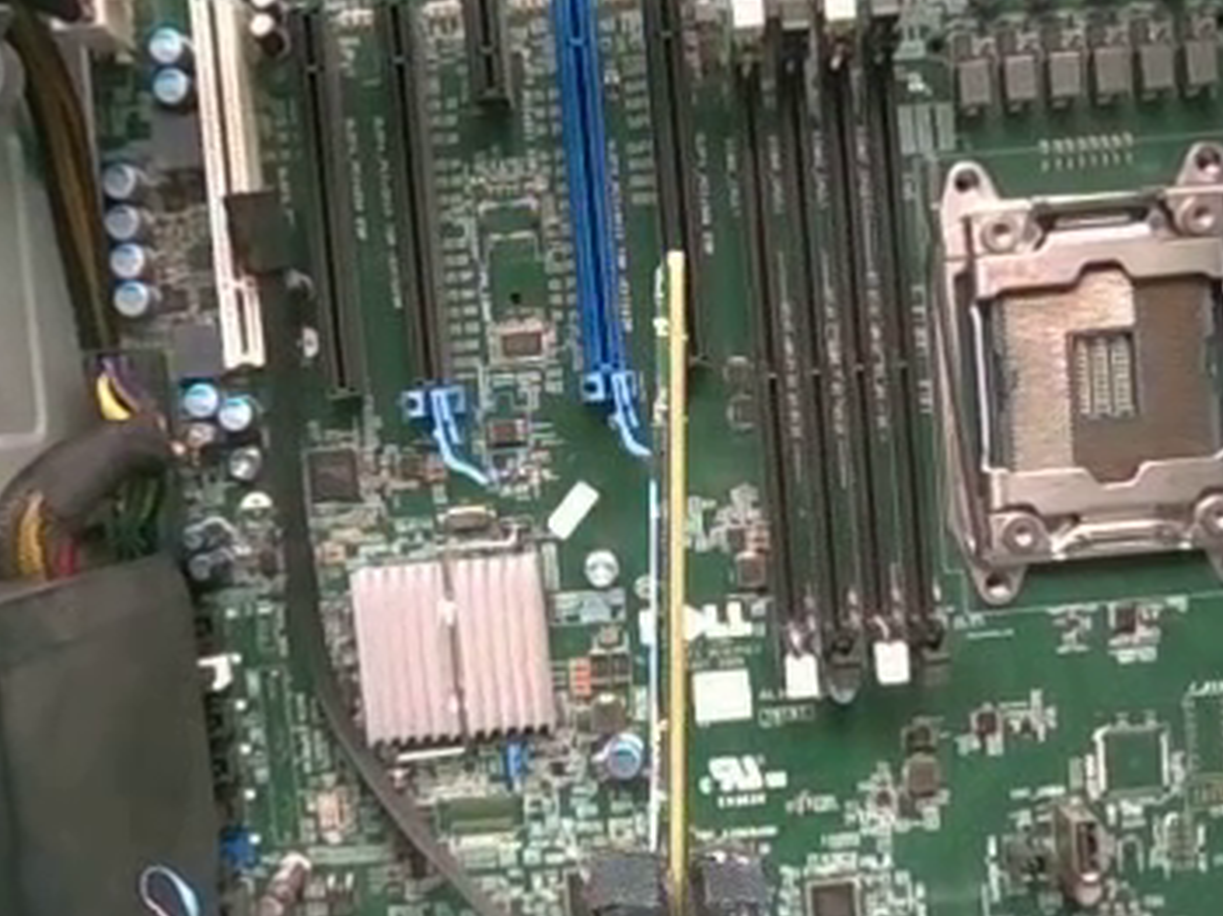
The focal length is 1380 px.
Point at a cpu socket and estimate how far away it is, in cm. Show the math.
Position in the image: (1105, 410)
Opposite edges: (1089, 196), (1121, 558)
Span in pixels = sqrt((1121 - 1089)^2 + (558 - 196)^2) = 363 px
Actual span: about 8.4 cm
Depth = focal length * actual span / span in pixels = 1380 * 8.4 / 363 = 31.9 cm
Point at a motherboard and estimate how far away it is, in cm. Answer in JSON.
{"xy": [1029, 78], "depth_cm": 31.4}
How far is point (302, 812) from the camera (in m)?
0.333
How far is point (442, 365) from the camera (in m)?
0.322
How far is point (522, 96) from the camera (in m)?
0.322
